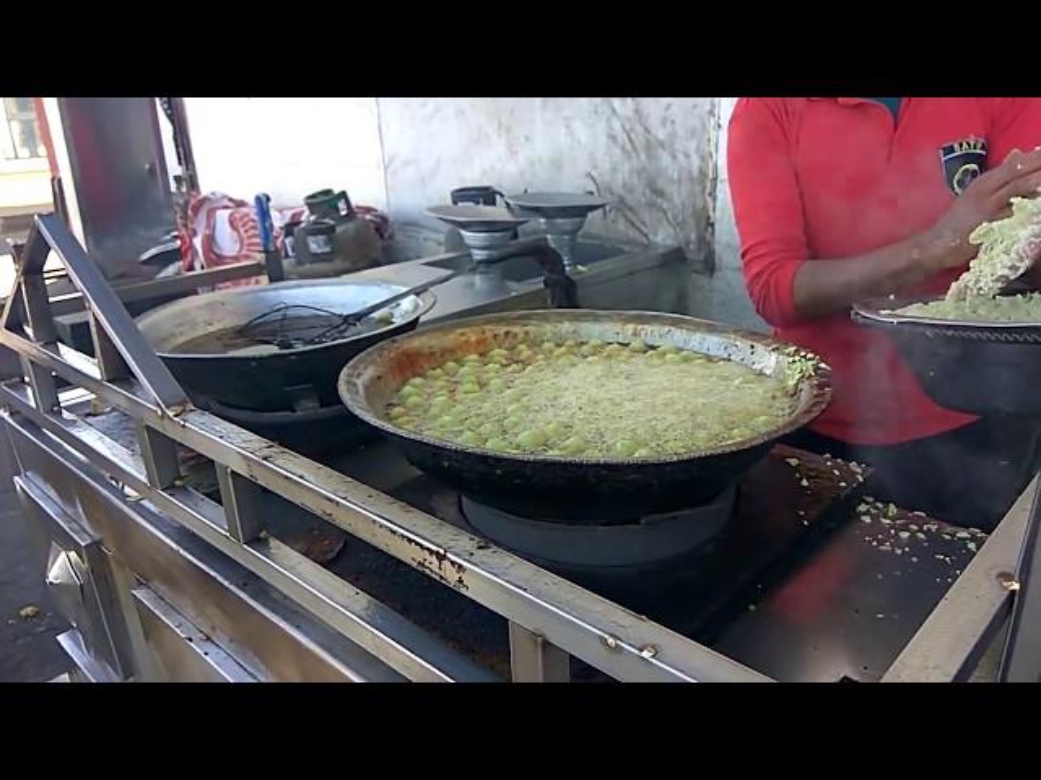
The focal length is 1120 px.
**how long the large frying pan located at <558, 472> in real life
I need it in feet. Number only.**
1.8

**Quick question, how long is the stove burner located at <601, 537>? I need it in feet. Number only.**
1.0

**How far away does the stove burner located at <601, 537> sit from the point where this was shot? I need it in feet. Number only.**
4.6

